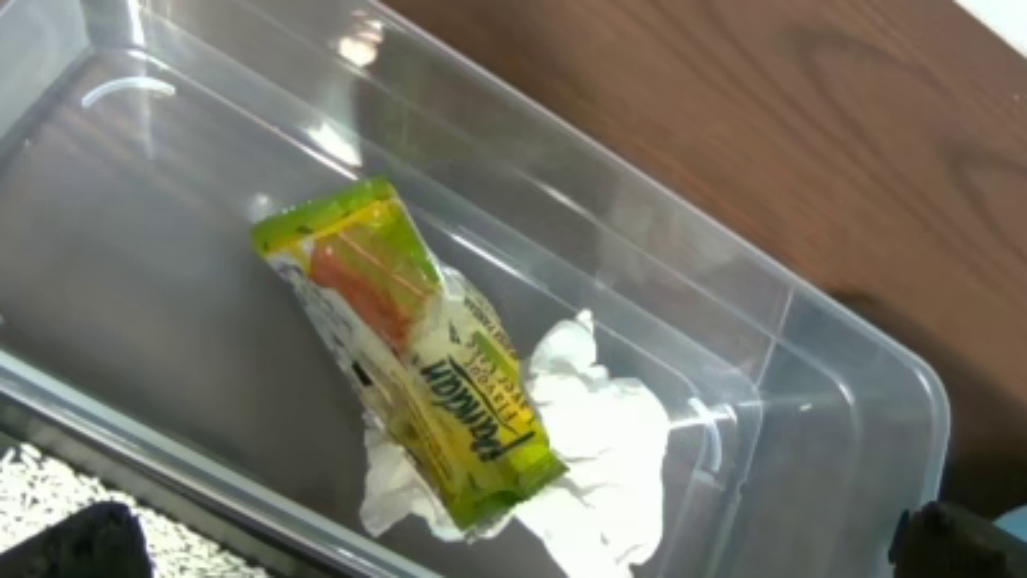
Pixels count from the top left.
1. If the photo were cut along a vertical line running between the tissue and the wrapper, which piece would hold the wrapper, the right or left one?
left
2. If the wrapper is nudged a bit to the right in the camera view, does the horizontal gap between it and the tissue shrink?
yes
